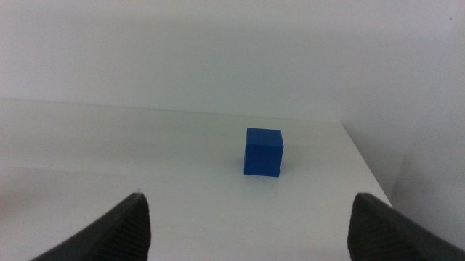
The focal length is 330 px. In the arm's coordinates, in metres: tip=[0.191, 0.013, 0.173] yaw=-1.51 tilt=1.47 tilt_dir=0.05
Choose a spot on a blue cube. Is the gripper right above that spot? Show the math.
Blue cube: pixel (263, 151)
Where the gripper would land: below the image
Gap right in the image: about 0.047 m
Gap up in the image: about 0.291 m
Image right, in the arm's axes = (cos(yaw), sin(yaw)) = (cos(-1.51), sin(-1.51)) = (0.061, -0.998)
Image up, in the arm's axes = (-sin(yaw), cos(yaw)) = (0.998, 0.061)
Move = gap right * image right + gap up * image up = 0.047 * (0.061, -0.998) + 0.291 * (0.998, 0.061) = (0.293, -0.029) m
Target = tip + move = (0.191, 0.013) + (0.293, -0.029) = (0.484, -0.016) m
Distance to move = sqrt(0.293^2 + (-0.029)^2) = 0.294 m
Lined up (within 0.02 m)? 0.294 >= 0.02, so no
